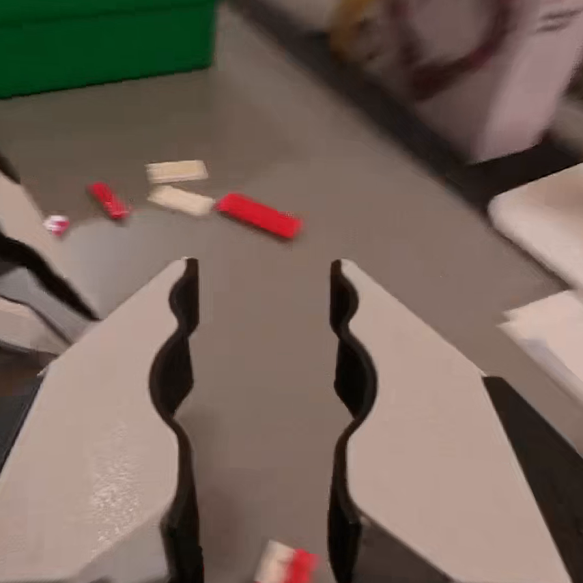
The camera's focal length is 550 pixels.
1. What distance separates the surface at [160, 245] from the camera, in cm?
30.0
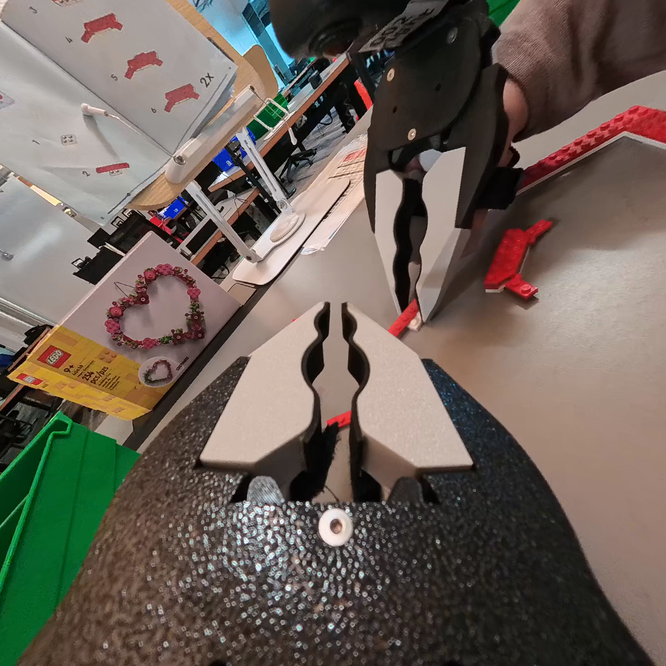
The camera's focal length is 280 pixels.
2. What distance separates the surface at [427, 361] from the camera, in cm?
9.4
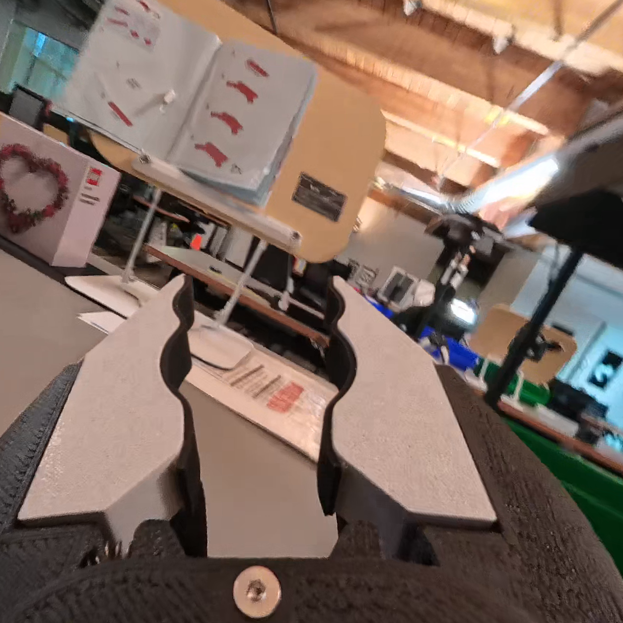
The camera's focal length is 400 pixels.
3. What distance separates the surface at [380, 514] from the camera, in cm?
6.8
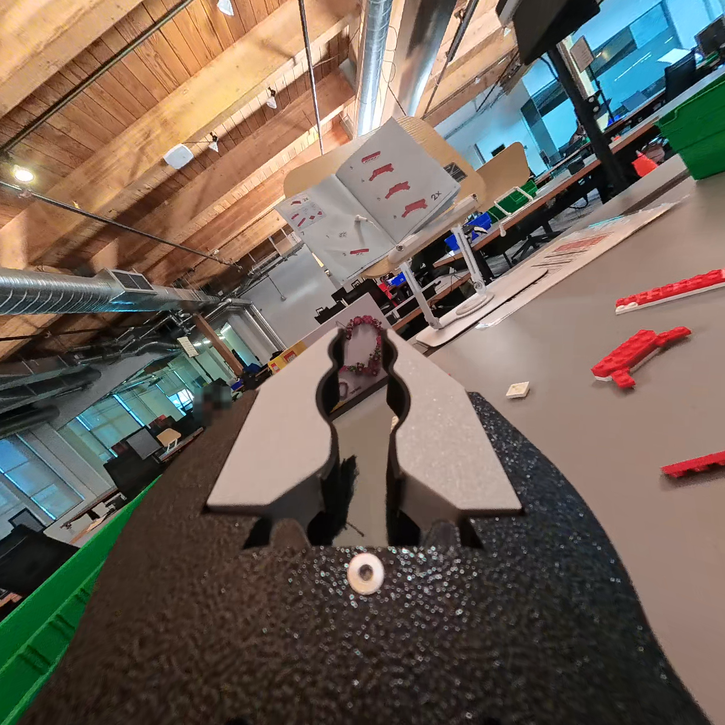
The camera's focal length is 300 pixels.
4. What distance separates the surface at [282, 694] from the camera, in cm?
3.8
